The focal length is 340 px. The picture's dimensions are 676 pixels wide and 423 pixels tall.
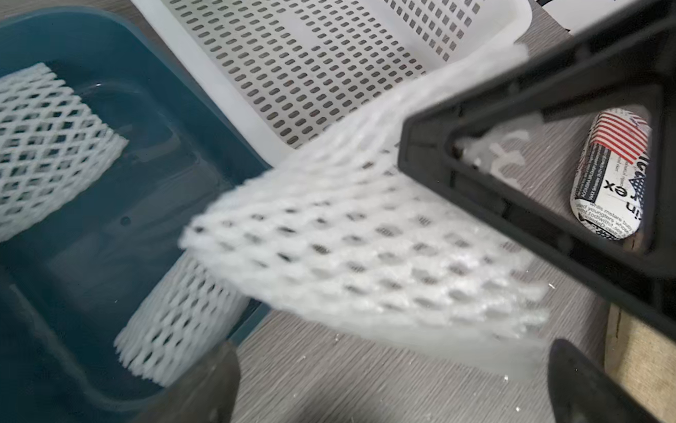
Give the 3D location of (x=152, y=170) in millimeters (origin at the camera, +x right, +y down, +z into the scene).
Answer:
(-137, -32, 280)

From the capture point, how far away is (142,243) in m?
0.262

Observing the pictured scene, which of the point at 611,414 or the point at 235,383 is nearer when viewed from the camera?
the point at 611,414

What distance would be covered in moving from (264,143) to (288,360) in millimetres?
143

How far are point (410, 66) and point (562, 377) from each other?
1.057 feet

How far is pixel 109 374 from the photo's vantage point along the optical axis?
0.783ft

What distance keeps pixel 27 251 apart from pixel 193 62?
16.0cm

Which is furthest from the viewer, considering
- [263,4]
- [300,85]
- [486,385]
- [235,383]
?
[263,4]

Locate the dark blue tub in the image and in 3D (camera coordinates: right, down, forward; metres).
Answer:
(99, 253), at (-0.155, 0.024, 0.258)

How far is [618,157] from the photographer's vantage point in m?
0.307

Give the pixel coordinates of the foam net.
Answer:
[365, 243]

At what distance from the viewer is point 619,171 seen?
0.300 metres

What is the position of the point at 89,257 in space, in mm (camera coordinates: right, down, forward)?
(-161, 25, 257)

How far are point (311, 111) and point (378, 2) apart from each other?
15.7 cm

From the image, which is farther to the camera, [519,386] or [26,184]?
[519,386]

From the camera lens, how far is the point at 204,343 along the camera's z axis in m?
0.214

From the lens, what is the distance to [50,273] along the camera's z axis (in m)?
0.251

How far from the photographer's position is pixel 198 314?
0.699ft

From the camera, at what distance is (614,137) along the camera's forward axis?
318mm
